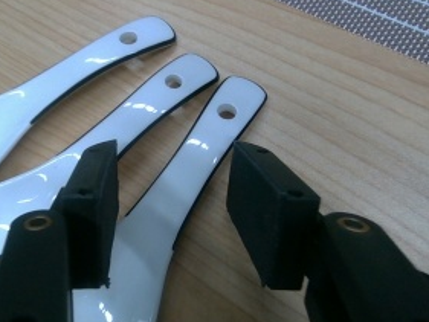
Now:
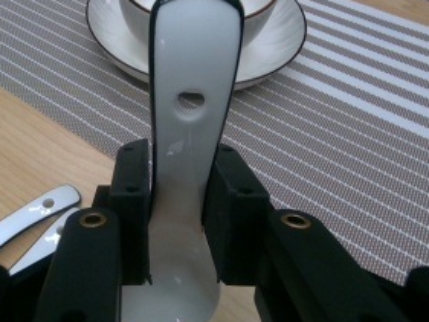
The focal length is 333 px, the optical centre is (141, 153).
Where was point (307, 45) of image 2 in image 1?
out of view
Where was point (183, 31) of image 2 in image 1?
out of view
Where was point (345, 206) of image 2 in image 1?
out of view
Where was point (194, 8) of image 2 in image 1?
out of view
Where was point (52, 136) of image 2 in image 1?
out of view
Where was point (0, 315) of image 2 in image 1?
on the gripper
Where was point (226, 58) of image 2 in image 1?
out of view
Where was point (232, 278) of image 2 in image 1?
on the gripper
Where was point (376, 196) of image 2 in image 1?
out of view
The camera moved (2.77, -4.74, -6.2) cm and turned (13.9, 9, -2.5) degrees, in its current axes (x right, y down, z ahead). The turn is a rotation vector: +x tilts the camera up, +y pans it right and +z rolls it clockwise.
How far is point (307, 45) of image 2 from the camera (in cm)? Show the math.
In image 1: out of view, so can't triangulate
Estimated depth ≈ 30.3 cm
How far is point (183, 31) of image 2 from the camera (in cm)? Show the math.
In image 1: out of view, so can't triangulate
Estimated depth ≈ 7.1 cm
